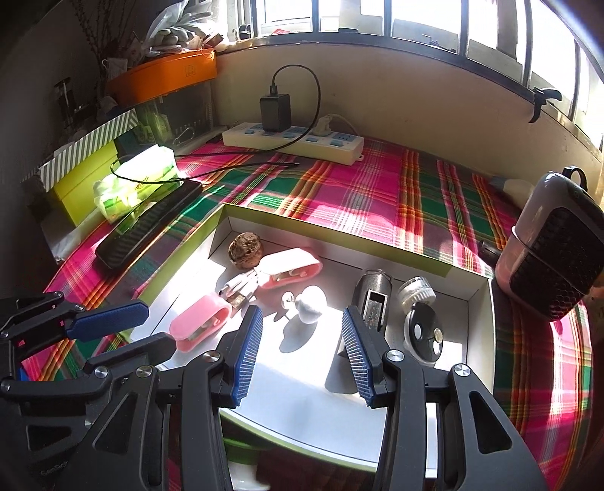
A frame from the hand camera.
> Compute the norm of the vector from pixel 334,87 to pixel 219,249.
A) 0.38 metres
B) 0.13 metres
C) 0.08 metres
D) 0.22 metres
A) 0.38 metres
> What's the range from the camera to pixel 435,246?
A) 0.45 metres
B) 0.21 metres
B) 0.21 metres
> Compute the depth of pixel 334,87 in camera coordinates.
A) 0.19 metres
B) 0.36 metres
B) 0.36 metres
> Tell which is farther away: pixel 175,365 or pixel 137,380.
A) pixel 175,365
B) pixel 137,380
A) pixel 175,365
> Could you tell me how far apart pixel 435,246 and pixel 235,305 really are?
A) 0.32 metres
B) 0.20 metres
B) 0.20 metres
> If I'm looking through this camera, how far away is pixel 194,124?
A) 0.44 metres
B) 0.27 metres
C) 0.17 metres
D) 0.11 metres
A) 0.44 metres
